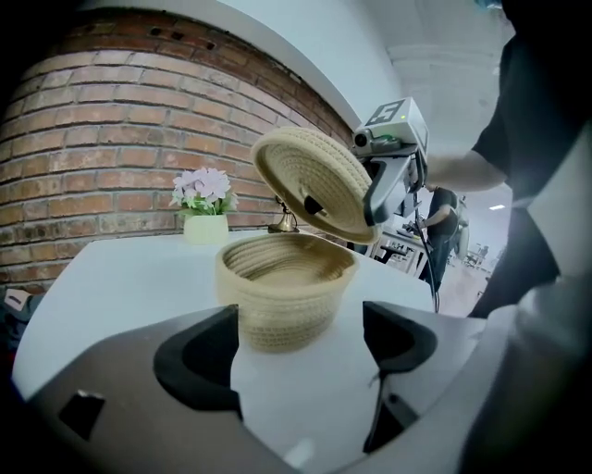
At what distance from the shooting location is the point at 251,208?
0.53 metres

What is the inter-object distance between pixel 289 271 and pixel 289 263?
16 mm

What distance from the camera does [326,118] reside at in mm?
635

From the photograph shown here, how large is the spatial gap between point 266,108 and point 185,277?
23.54 inches

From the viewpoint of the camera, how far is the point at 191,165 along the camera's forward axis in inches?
12.88

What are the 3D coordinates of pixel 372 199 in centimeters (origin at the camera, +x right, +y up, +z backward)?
(6.2, 3.0, -10.6)

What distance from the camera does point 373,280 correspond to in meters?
0.33

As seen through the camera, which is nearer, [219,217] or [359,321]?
[359,321]

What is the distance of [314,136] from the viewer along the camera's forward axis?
9.5 centimetres

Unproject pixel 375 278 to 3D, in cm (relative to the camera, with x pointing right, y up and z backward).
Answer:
(20.8, -11.4, -34.0)

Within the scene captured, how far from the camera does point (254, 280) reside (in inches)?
8.57

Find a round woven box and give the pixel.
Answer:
[286, 290]

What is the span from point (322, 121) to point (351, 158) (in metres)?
0.77

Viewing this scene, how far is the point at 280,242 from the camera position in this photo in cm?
24.5

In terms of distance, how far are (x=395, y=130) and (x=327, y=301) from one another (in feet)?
0.68

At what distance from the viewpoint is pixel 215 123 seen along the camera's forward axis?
1.066ft

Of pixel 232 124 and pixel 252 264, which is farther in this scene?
pixel 232 124

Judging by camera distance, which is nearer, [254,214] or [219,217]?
[219,217]
